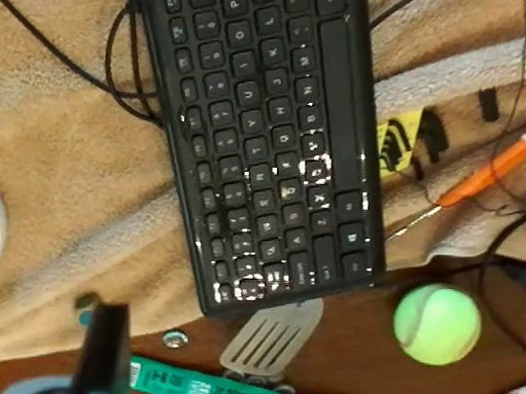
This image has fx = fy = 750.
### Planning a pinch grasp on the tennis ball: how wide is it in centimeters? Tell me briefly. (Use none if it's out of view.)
Close to 6.6 centimeters.

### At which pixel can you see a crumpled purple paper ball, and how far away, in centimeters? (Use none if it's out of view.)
none

